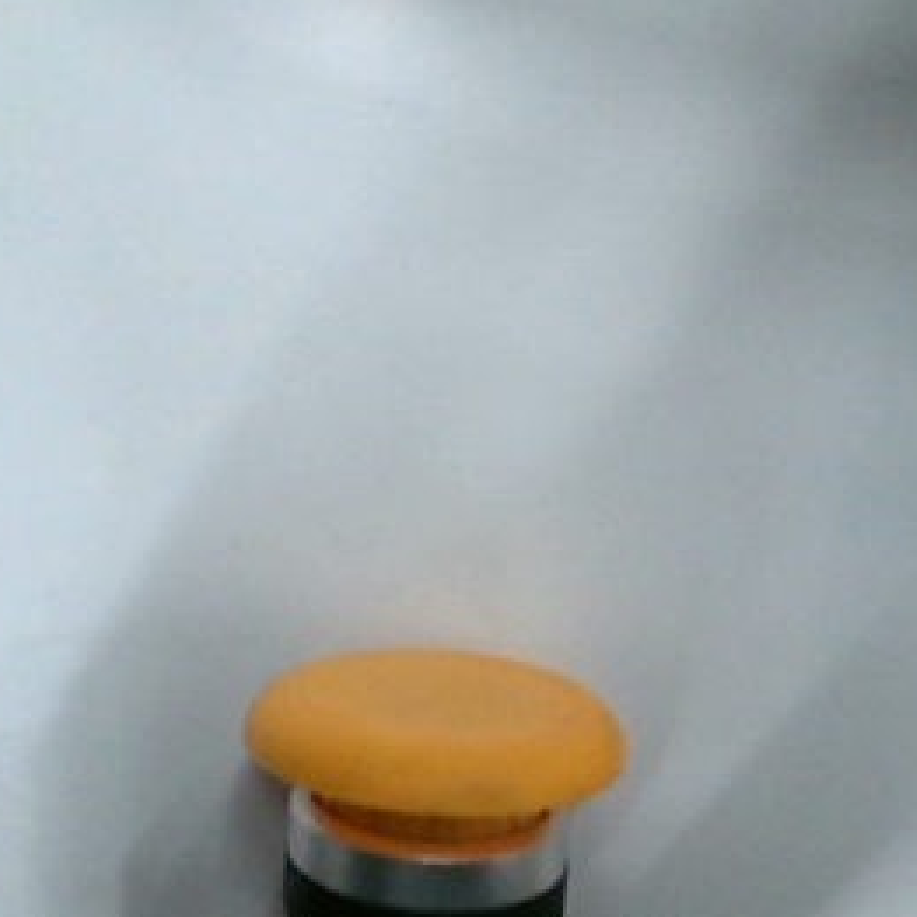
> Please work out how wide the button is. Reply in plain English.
A gripper closing on the button needs an opening of about 2.3cm.
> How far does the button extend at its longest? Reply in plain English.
The longest visible dimension of the button is 4.0cm.
